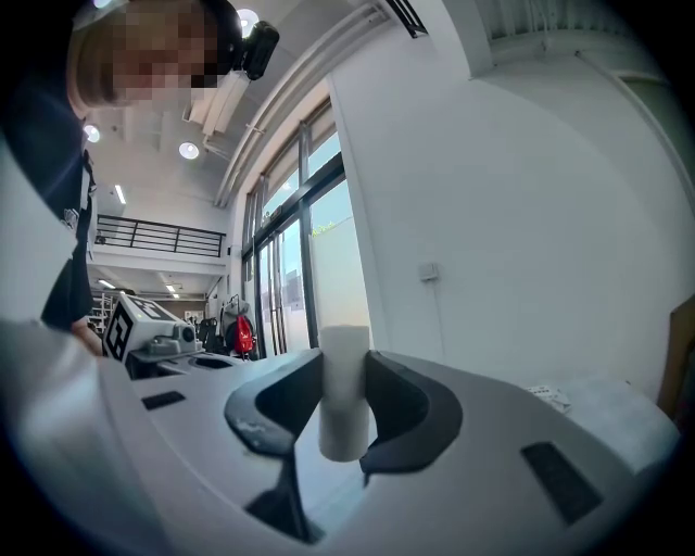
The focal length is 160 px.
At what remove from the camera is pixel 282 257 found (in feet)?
7.656

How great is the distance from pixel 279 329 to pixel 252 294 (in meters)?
1.316

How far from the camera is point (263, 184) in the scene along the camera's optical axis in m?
3.317

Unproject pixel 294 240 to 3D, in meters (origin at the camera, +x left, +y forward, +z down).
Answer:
(0.722, 2.161, -0.454)

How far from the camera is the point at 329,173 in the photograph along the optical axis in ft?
5.410

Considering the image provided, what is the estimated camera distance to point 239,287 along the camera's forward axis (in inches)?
133.61

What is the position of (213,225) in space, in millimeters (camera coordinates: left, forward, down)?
(3894, 3876, -1403)

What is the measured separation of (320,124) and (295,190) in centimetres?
139.4

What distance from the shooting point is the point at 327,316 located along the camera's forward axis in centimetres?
165.9

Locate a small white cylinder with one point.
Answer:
(344, 391)

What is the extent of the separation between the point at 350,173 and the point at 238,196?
417.4cm

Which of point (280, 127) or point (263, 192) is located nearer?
point (280, 127)

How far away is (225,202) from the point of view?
3.976m

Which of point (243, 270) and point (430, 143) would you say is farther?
point (243, 270)

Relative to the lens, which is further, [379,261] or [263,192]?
[263,192]

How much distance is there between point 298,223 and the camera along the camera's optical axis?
7.048ft

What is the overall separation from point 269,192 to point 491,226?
12.107 feet

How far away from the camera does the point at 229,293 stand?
128.43 inches
